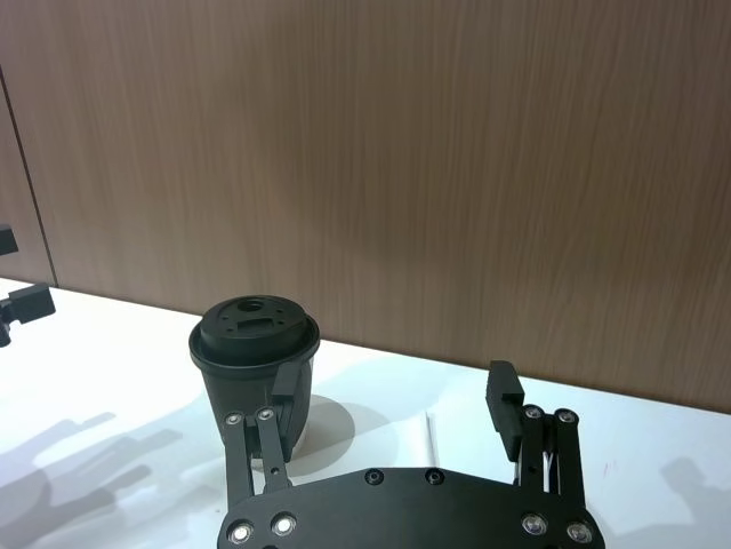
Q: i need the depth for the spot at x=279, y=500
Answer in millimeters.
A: 108 millimeters
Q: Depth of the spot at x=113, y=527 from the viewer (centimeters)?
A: 28.0 centimeters
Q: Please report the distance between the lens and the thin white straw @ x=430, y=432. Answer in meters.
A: 0.363 meters
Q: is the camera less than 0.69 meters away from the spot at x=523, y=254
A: yes
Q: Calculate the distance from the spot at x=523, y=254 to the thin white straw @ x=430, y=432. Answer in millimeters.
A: 173 millimeters
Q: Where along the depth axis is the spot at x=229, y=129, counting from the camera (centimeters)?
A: 44.4 centimeters
